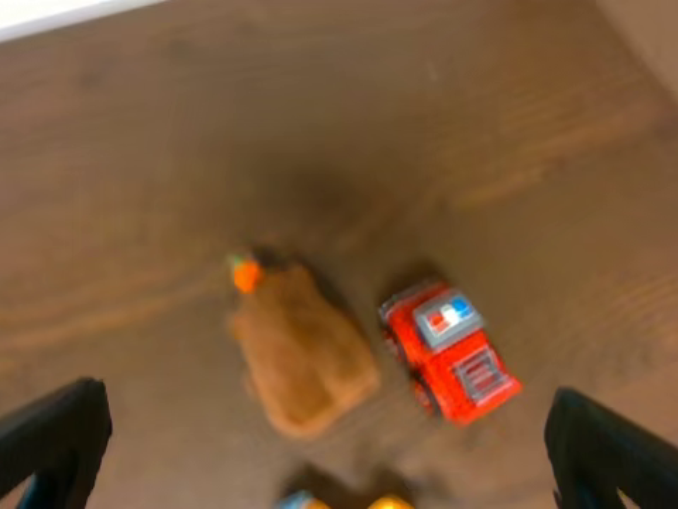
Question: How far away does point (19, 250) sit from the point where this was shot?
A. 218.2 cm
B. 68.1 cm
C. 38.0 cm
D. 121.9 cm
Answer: C

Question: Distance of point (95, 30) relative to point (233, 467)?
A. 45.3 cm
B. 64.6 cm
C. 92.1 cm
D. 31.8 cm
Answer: A

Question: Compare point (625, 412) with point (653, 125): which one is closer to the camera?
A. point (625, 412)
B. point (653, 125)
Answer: A

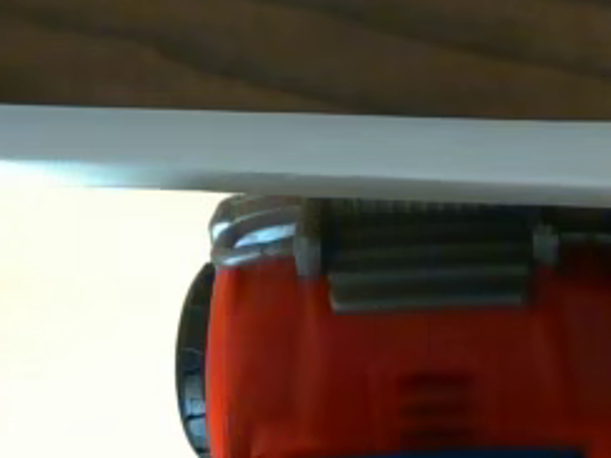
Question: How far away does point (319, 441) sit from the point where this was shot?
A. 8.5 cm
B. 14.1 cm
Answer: A

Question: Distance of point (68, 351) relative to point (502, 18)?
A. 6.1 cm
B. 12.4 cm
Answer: B

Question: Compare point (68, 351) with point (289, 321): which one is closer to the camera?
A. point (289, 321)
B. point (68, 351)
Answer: A

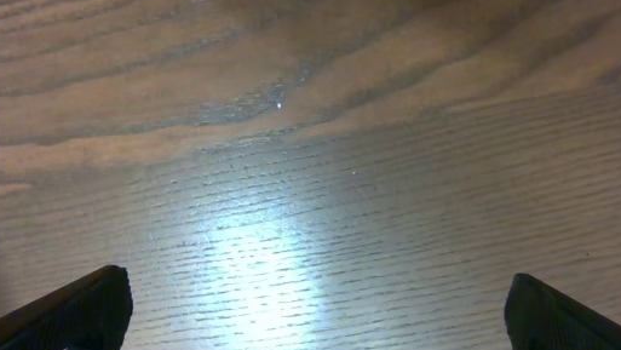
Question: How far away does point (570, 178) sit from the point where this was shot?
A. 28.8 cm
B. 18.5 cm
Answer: B

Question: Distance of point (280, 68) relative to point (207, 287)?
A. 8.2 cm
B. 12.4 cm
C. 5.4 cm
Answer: B

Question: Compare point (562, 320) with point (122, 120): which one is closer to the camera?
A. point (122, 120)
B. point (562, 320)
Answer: B

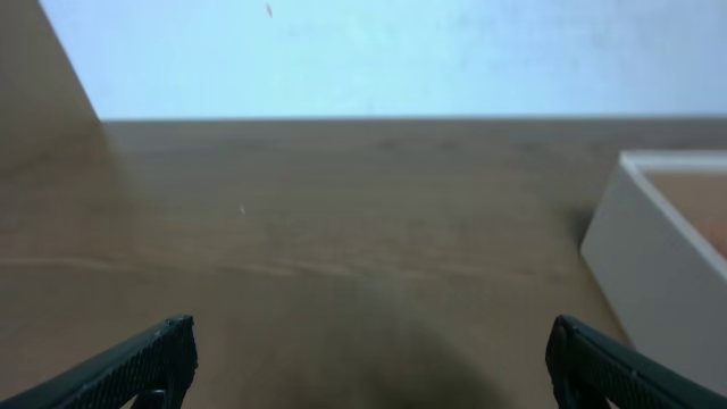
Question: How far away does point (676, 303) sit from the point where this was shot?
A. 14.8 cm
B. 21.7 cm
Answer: B

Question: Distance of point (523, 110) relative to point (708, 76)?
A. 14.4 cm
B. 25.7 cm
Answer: B

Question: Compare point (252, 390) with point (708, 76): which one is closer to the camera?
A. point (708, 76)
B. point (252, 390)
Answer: B

